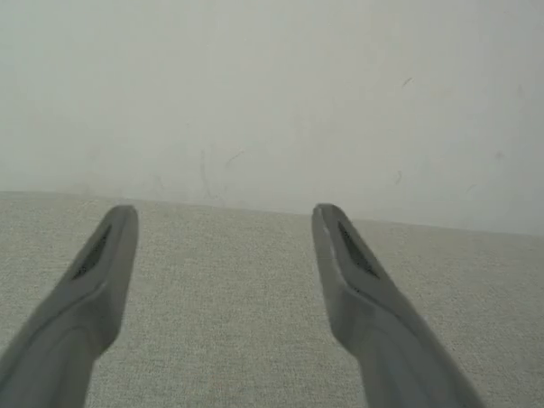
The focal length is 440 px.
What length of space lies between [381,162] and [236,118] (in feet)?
0.66

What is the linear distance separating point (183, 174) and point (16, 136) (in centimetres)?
21.6

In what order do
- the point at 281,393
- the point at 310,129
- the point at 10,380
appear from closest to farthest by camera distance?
the point at 10,380, the point at 281,393, the point at 310,129

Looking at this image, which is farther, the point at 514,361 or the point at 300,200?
the point at 300,200

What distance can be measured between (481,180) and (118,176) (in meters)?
0.49

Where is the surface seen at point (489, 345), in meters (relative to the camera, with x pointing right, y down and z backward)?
(0.144, 0.093, -0.316)

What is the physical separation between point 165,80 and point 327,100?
200 mm

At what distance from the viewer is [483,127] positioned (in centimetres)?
58.5

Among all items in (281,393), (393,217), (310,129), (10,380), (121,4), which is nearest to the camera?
(10,380)

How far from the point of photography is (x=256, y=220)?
1.436ft

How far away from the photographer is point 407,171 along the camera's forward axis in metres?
0.61

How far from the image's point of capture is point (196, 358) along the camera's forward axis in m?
0.27

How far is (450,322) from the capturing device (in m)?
0.33

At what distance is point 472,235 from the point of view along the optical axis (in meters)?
0.47

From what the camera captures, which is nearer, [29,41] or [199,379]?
[199,379]

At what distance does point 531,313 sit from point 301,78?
0.33 metres

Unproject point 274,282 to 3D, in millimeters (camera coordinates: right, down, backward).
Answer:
(1, 58, -344)

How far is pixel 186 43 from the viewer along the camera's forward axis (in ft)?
1.63

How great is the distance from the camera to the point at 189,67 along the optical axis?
0.51 m

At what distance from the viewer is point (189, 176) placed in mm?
589

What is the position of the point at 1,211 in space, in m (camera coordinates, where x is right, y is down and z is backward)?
(-0.249, 0.008, -0.396)

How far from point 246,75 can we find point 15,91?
280mm

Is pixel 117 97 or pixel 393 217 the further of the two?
pixel 393 217
